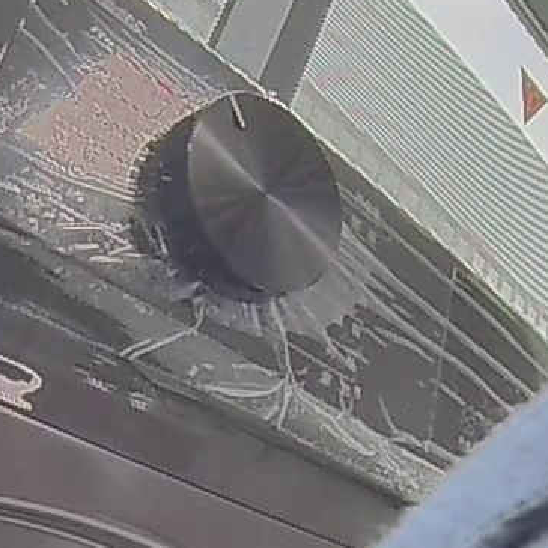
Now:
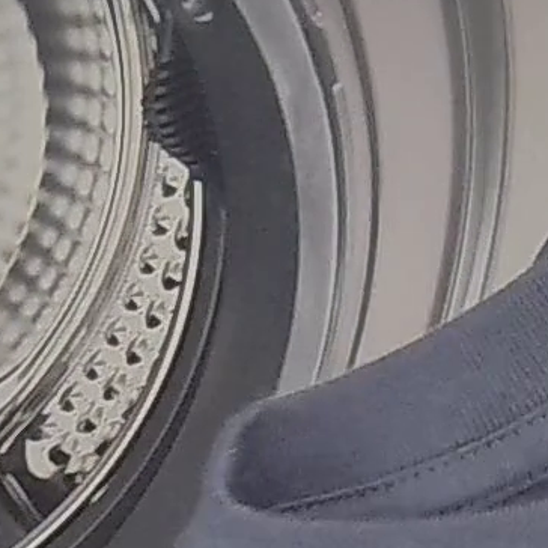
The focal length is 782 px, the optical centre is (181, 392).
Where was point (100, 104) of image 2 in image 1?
out of view
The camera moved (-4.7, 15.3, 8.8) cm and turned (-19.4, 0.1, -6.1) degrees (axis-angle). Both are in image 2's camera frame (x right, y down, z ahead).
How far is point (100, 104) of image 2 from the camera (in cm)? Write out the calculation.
In image 1: out of view, so can't triangulate
Depth: about 49.3 cm
